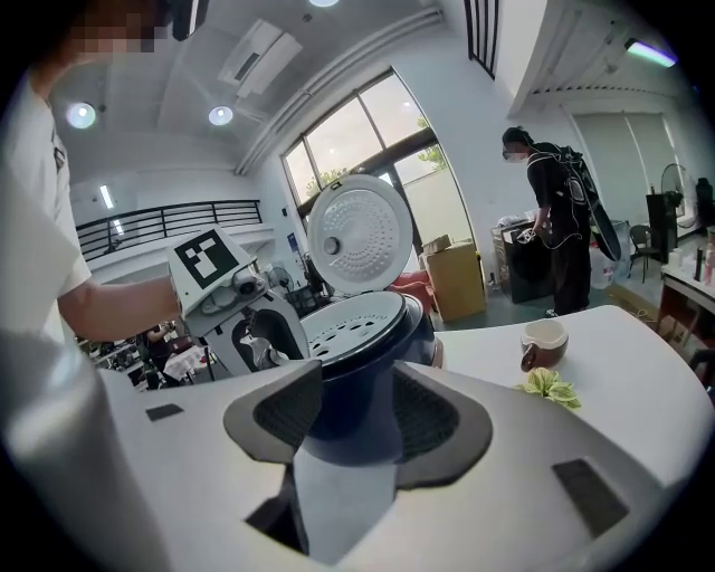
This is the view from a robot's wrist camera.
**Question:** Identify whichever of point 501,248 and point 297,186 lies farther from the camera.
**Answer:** point 297,186

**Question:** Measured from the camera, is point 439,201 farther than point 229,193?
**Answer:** no

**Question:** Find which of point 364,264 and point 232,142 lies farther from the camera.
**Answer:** point 232,142

